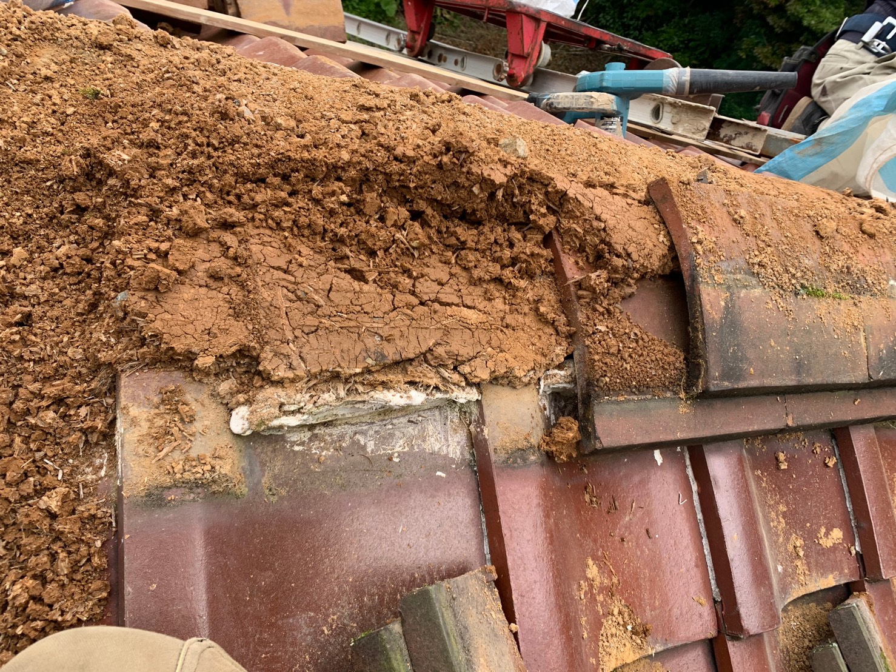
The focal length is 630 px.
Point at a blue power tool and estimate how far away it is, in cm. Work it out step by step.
Pixel: (633, 84)
Opposite edges: (533, 103), (794, 73)
Apparent span = sqrt((794 - 533)^2 + (103 - 73)^2) = 263 px
Physical span: about 83.5 cm
Distance from the camera = focal length * physical span / apparent span = 630 * 83.5 / 263 = 200.0 cm
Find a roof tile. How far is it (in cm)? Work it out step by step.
Pixel: (273, 51)
Opposite edges: (236, 49), (307, 56)
Apparent span = sqrt((307 - 236)^2 + (56 - 49)^2) = 71 px
Physical span: about 18.0 cm
Distance from the camera = focal length * physical span / apparent span = 630 * 18.0 / 71 = 159.7 cm
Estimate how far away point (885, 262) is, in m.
1.402
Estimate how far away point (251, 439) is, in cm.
99.0
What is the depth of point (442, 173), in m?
1.110
